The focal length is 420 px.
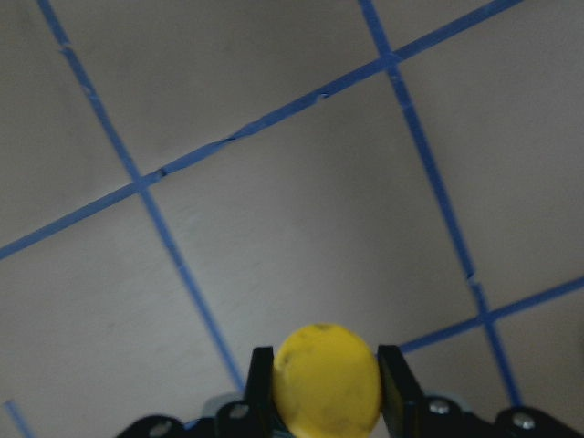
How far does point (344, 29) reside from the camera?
0.340 metres

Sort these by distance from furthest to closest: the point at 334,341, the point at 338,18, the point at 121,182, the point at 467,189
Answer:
the point at 121,182
the point at 467,189
the point at 338,18
the point at 334,341

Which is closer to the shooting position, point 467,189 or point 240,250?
point 467,189

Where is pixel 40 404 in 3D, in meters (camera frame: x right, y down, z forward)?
(-0.273, 0.200, 0.454)

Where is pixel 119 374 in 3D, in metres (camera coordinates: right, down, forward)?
(-0.180, 0.160, 0.437)

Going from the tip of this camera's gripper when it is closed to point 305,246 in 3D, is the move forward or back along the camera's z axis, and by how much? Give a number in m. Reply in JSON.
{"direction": "forward", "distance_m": 0.226}

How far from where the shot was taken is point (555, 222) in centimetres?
36.0

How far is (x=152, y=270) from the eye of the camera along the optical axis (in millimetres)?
406

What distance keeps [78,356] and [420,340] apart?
0.343 m

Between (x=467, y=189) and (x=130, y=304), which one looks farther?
(x=130, y=304)

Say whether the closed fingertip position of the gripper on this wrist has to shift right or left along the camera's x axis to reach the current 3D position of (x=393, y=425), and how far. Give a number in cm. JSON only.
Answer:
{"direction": "right", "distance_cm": 2.0}

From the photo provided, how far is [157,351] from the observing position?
42.6 cm

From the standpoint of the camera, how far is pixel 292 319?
1.326 feet

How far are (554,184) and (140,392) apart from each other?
439 mm

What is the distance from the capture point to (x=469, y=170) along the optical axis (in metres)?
0.357

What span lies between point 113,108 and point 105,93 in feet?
0.046

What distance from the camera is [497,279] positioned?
14.81 inches

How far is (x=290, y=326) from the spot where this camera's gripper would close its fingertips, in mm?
250

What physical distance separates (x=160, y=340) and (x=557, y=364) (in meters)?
0.379

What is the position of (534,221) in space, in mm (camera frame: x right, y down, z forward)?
(205, 2, 361)

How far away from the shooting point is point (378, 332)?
1.308 feet

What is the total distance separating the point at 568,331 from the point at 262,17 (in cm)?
38.3

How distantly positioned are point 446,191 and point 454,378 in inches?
7.12

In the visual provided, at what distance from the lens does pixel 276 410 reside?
14.3cm

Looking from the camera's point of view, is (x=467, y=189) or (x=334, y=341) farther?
(x=467, y=189)

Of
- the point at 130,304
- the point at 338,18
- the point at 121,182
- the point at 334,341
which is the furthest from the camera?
the point at 130,304

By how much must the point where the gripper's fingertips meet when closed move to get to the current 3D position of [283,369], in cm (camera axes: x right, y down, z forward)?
(-1.5, -0.6, -1.5)
